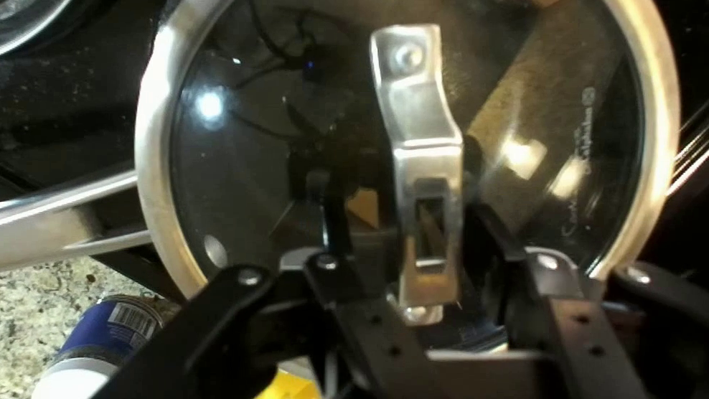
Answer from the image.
### Of the spot at pixel (692, 31) and the spot at pixel (486, 296), is the latter farther from the camera?
Nope.

### what is distance of the silver strap handle @ (418, 110) to the camera
A rough figure will do. Use a full sentence.
The silver strap handle @ (418, 110) is at a depth of 150mm.

### quick check: the spot at pixel (151, 387) or the spot at pixel (183, 64) closer to cam? Use a full sentence.
Of the spot at pixel (151, 387) and the spot at pixel (183, 64), nearest the camera position is the spot at pixel (151, 387).

### How far back from the lens is the spot at pixel (571, 183)? A rough figure will do. Use a full sentence.
The spot at pixel (571, 183) is at a depth of 206mm.

### What distance is the spot at pixel (103, 371) from the camera at? A rough figure will do. Use a full sentence.
From where the picture was taken, the spot at pixel (103, 371) is about 324mm away.

